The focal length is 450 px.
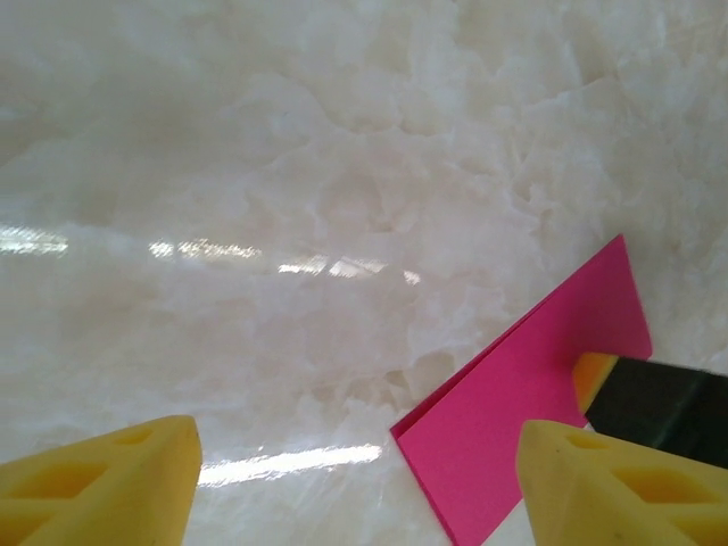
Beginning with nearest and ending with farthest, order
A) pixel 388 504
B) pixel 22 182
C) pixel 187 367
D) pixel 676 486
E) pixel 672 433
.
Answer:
pixel 676 486
pixel 22 182
pixel 187 367
pixel 672 433
pixel 388 504

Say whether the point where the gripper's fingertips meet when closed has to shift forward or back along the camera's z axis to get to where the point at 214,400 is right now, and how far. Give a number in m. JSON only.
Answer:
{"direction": "forward", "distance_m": 0.077}

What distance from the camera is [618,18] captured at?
24.4cm

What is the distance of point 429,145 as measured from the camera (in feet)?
0.66

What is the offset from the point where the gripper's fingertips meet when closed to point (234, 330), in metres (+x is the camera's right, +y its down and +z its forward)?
(-0.047, -0.014, 0.077)

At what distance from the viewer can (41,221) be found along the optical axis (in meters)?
0.14

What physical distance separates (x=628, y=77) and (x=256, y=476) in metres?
0.29

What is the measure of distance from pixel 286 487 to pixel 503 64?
0.715ft

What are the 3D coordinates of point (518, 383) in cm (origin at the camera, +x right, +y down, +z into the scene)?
(9.0, 5.9, 24.8)

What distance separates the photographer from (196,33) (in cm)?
15.0

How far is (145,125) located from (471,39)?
5.75 inches

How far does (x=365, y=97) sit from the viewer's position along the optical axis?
0.18 m

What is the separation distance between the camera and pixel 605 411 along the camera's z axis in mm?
210

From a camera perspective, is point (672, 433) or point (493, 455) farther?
point (493, 455)

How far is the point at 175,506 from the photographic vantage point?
0.08 m

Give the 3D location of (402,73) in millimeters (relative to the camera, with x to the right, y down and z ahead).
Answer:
(19, -86, 188)

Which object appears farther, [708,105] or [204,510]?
[708,105]

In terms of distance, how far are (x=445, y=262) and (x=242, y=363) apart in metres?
0.10

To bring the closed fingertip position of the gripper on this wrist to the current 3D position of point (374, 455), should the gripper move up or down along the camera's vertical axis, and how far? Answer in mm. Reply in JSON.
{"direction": "down", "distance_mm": 49}

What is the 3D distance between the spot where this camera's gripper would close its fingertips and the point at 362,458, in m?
0.12

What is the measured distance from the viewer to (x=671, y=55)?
27.2 cm

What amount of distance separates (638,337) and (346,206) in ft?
0.77

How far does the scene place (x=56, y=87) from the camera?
0.443 feet

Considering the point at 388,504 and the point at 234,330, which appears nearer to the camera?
the point at 234,330

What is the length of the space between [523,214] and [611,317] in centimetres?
10.6

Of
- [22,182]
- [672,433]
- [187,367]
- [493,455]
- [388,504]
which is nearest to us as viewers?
[22,182]

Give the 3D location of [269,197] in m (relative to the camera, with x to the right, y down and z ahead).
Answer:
(-0.033, -0.030, 0.170)
